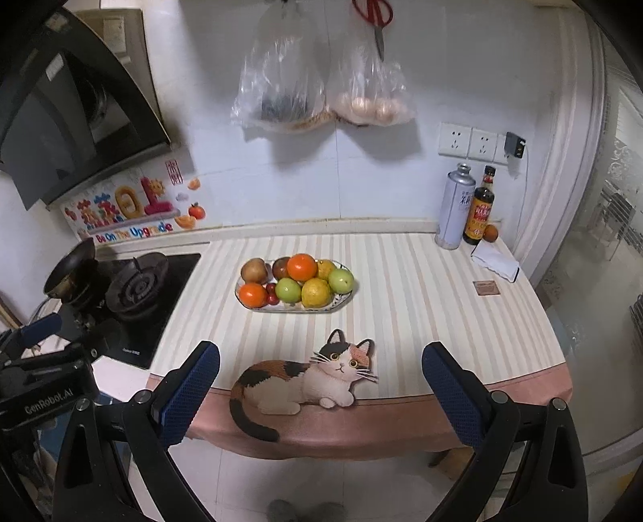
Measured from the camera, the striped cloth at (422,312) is 0.518 meters away.
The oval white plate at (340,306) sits 0.553 meters from the camera.
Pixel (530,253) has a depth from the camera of 0.570 meters.
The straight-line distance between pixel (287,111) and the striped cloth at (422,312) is 0.512 meters.
